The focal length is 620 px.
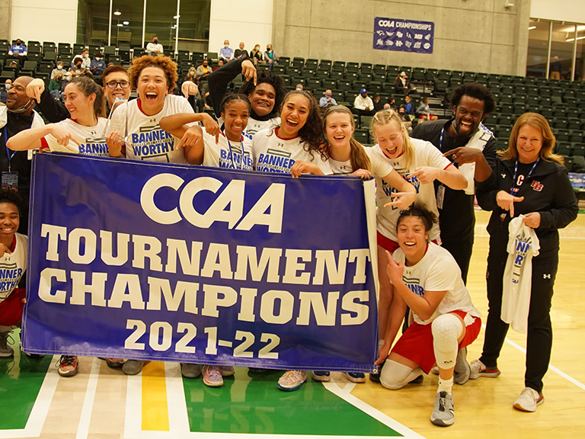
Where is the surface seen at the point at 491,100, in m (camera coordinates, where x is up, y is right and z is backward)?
(0.78, 1.29, -4.20)

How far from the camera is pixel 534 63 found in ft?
88.3

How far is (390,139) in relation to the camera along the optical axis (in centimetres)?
399

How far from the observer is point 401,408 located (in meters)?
3.74

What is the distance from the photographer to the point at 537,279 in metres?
3.90

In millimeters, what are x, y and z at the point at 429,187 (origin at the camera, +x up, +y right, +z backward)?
(204, 876, -4136)

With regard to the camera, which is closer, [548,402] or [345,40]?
[548,402]

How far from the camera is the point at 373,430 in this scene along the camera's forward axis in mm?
3380

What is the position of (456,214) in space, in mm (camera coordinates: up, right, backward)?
(33, 1088, -4295)

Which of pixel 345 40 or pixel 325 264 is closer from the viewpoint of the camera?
pixel 325 264

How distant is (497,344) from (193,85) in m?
2.86

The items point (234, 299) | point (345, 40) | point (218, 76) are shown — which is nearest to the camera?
point (234, 299)

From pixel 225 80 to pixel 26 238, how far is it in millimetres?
1841

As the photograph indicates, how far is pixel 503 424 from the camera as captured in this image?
3.67 m

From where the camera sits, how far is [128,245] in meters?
3.70

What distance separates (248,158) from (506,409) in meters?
2.19

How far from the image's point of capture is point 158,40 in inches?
868

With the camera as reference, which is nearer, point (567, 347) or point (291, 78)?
point (567, 347)

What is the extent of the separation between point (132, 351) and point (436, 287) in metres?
1.88

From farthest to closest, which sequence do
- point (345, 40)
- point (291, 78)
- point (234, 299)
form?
point (345, 40) > point (291, 78) > point (234, 299)

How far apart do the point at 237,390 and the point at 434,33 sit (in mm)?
22624

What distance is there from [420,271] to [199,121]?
1620 millimetres

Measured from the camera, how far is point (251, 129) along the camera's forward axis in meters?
4.25
